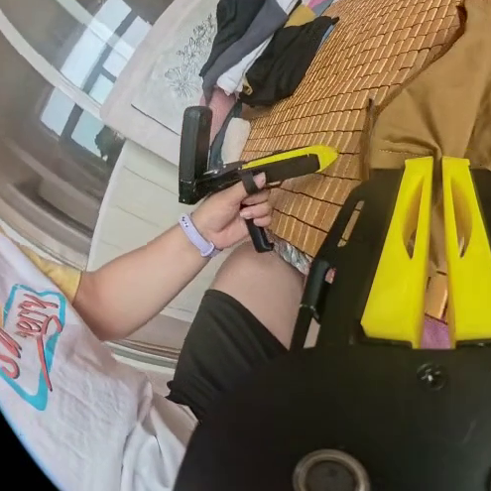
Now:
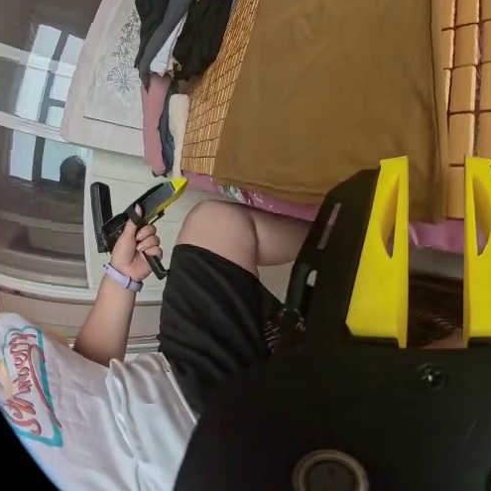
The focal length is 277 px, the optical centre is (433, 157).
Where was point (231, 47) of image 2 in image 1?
[317, 89]
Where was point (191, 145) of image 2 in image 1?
hidden
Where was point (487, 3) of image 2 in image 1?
out of view
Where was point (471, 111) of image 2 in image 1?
out of view
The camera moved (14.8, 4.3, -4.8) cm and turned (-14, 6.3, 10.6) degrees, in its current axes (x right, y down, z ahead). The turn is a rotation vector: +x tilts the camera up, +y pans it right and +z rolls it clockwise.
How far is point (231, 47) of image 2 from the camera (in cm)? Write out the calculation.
Match in image 1: (317, 89)
Lens distortion: too large to triangulate
Estimated depth: about 56.3 cm
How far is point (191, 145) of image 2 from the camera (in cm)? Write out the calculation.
Match in image 1: hidden, so can't triangulate
Estimated depth: about 63.0 cm
